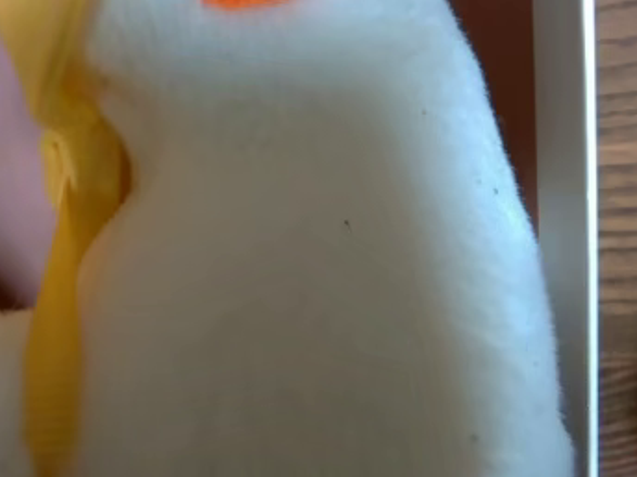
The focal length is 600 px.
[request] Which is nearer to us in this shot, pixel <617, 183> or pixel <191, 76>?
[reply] pixel <191, 76>
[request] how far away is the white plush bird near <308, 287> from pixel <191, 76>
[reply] 2.6 cm
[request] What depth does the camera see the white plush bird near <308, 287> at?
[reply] 5.9 cm
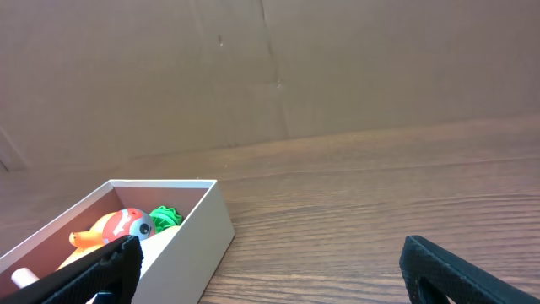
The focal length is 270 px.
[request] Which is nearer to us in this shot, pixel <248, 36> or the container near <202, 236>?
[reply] the container near <202, 236>
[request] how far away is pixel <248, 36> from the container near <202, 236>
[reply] 40.8 cm
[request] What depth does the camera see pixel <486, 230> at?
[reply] 30.2 cm
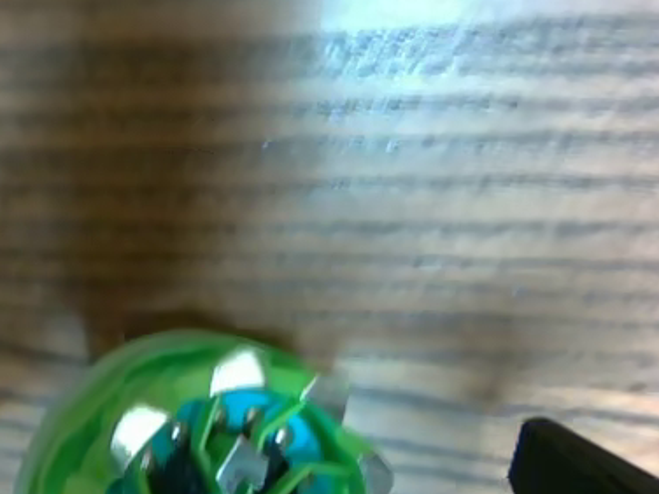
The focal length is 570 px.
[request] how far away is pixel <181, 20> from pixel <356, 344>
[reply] 6.2 cm
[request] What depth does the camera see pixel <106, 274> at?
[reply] 9.2 cm
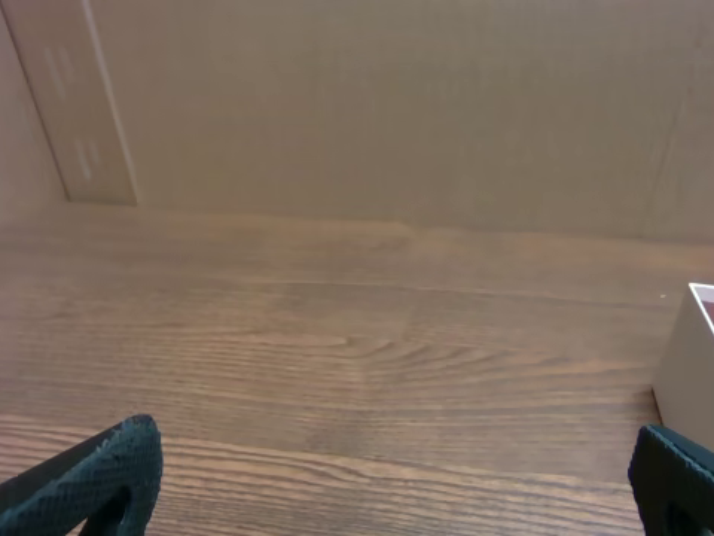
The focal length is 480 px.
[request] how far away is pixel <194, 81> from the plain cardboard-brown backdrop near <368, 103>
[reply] 21.1 cm
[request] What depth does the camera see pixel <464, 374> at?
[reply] 36.9 cm
